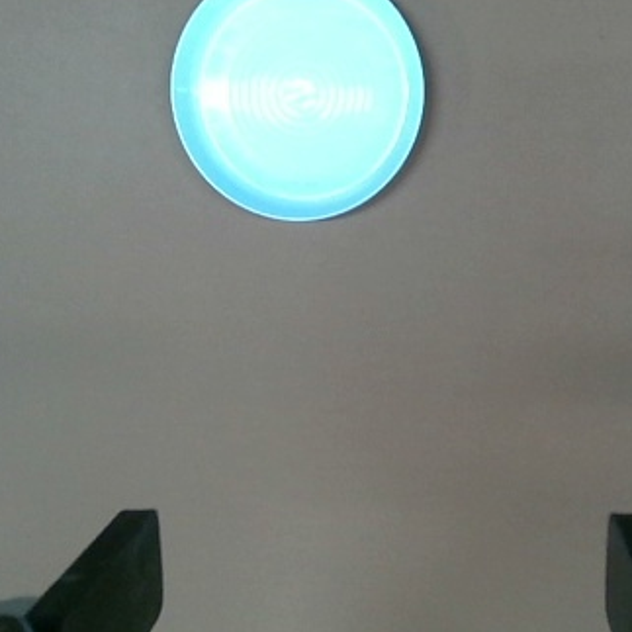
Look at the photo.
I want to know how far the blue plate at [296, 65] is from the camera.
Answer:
552 millimeters.
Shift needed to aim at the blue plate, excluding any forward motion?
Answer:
Left: 88 millimeters, then up: 175 millimeters.
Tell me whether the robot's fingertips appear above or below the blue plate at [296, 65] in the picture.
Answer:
Below.
